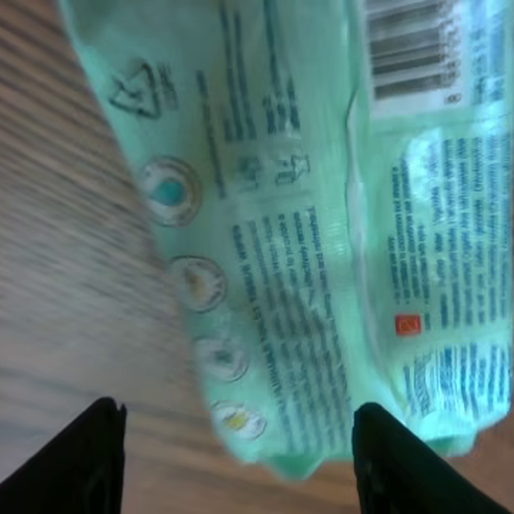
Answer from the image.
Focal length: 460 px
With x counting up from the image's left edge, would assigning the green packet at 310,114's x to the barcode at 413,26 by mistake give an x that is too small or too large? too small
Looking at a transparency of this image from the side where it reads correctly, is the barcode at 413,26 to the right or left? right
